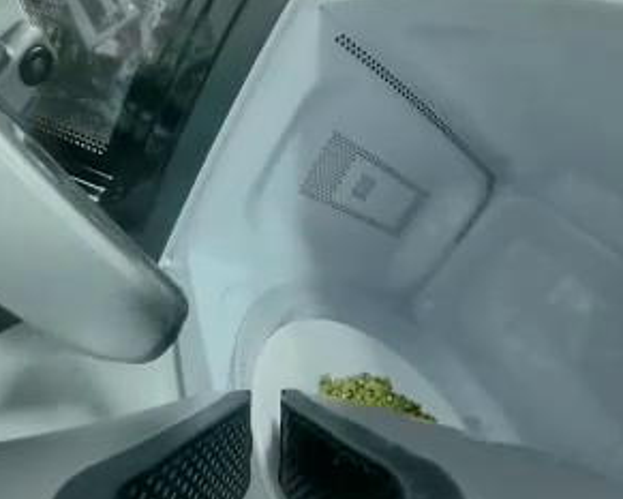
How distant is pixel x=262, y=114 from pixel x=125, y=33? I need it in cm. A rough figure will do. 10 cm
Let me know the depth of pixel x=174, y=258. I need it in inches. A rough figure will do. 8 in
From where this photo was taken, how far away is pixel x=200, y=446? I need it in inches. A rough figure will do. 3 in
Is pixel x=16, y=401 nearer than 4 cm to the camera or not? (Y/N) N
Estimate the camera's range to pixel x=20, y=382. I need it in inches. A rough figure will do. 4 in
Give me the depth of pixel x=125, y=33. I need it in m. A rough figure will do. 0.15 m
